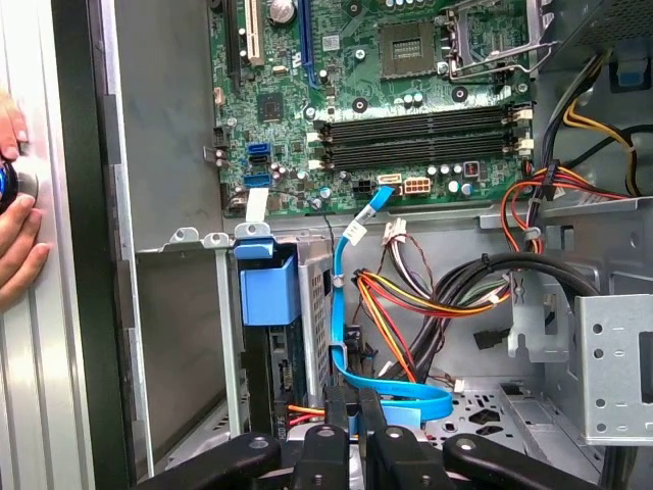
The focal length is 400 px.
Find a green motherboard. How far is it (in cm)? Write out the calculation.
Position in the image: (341, 102)
Opposite edges: (216, 108), (529, 108)
Size in the image = 529 - 216 = 313 px
Actual size: about 23.9 cm
Depth = focal length * actual size / size in the image = 400 * 23.9 / 313 = 30.5 cm
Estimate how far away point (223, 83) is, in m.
0.33
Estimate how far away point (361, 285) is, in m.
0.28
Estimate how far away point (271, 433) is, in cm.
18.9
